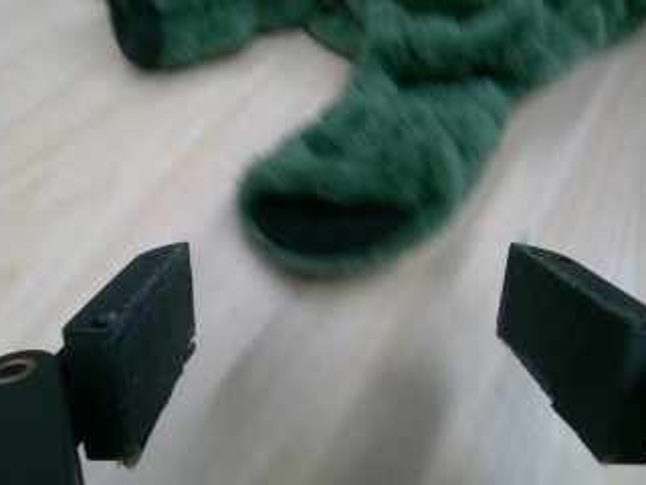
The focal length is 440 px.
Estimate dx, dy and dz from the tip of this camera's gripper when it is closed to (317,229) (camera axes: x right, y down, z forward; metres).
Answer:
(-0.007, -0.011, 0.012)

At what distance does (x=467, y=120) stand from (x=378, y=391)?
0.283ft

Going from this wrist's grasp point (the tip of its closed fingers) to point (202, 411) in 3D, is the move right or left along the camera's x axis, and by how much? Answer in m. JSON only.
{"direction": "left", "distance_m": 0.038}

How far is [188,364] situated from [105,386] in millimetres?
61

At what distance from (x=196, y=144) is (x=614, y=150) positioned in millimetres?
153

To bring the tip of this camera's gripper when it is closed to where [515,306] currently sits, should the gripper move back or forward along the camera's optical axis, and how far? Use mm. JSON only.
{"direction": "back", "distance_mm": 22}

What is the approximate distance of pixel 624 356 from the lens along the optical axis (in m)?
0.066

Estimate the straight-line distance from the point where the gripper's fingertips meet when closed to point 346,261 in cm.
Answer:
1.0

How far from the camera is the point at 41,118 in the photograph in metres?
0.165

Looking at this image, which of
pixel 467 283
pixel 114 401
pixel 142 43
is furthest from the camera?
pixel 142 43

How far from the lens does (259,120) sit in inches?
6.55

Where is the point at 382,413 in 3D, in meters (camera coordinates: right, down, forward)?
(0.016, 0.046, 0.118)

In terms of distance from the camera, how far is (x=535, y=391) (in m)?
0.122

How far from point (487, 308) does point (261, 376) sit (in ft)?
0.229

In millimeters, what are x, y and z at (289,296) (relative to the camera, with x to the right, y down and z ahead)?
(-10, 16, 133)

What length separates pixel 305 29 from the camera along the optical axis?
0.629 feet

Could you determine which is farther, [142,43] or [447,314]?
[142,43]

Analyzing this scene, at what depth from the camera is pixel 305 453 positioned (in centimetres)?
11.3

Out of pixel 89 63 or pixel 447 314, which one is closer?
pixel 447 314

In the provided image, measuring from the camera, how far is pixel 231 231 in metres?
0.143

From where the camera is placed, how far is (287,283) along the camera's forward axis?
0.443ft

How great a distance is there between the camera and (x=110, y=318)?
0.064 metres

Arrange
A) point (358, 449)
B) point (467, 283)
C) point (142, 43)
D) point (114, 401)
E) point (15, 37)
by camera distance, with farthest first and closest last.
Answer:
1. point (15, 37)
2. point (142, 43)
3. point (467, 283)
4. point (358, 449)
5. point (114, 401)

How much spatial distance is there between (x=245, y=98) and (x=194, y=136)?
0.026 metres

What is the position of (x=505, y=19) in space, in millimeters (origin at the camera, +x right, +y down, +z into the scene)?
(62, -76, 151)

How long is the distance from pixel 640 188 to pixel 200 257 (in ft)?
0.499
